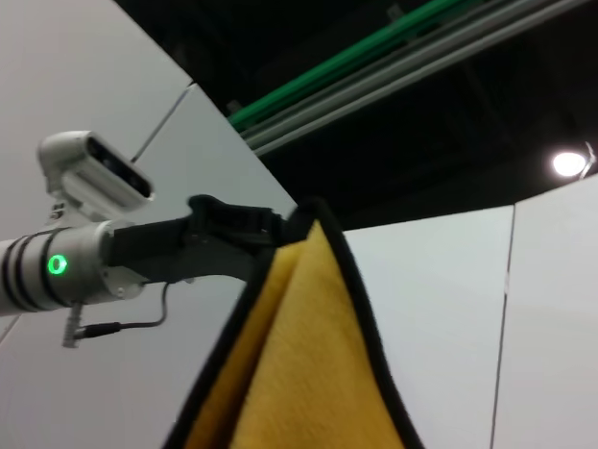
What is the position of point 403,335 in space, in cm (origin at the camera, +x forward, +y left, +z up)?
(81.2, -14.6, -15.4)

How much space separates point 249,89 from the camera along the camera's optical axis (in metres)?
2.247

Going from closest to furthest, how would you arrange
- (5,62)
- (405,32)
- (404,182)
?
(5,62)
(405,32)
(404,182)

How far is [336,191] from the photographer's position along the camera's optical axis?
241.2cm

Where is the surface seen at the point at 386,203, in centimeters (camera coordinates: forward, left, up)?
(233.3, -35.2, 8.5)

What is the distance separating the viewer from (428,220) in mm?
957

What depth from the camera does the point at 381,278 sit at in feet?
3.005

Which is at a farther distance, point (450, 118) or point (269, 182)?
point (450, 118)

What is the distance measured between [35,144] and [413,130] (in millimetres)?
1608

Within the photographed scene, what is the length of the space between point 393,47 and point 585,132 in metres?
0.670

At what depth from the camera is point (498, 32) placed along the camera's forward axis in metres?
1.568

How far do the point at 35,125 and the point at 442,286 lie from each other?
1.904ft

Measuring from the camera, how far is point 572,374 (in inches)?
25.26

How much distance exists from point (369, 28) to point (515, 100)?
0.523 meters

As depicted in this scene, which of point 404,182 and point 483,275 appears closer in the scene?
point 483,275

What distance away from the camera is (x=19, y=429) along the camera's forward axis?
0.622m

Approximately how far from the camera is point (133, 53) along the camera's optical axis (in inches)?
33.86
